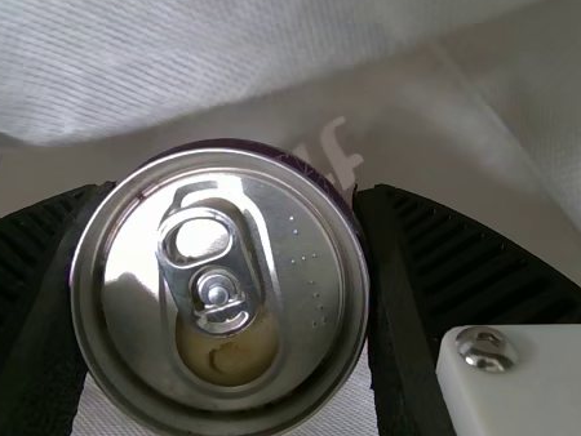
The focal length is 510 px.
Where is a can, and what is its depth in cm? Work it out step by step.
Position in the image: (221, 277)
Endpoints: (71, 292), (368, 292)
Apparent size = 368 − 71 = 297 px
True size ≈ 5.4 cm
Distance = focal length × true size / apparent size = 510 × 5.4 / 297 = 9.3 cm
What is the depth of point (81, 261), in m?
0.09
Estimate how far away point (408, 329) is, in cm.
7.5
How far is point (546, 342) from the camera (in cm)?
6.4
